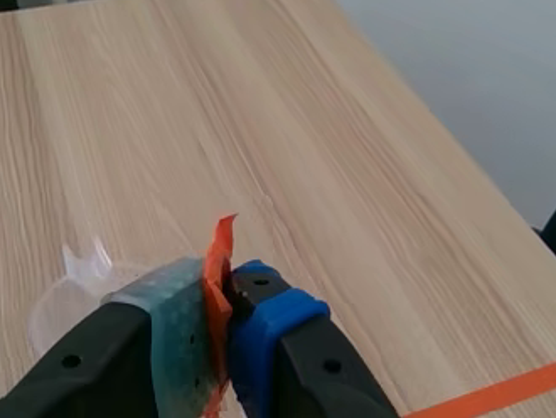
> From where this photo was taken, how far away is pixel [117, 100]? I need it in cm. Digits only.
72.2
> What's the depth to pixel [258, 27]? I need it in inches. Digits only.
33.0
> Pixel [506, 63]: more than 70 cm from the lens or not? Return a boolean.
True
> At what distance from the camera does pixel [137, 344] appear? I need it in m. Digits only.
0.096
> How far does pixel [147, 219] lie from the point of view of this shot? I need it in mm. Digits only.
600
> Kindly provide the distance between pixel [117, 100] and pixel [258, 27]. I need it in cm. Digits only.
21.7
